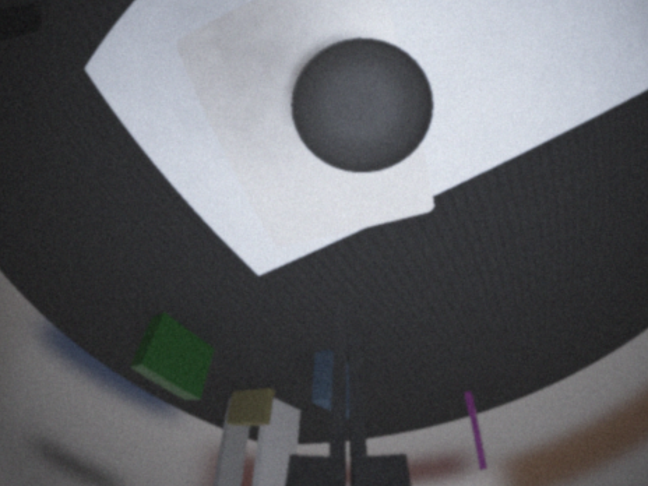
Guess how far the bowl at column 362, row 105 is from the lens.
About 1.3 feet

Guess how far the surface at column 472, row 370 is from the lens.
About 7.6 feet

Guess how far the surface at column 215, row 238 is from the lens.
About 4.7 feet

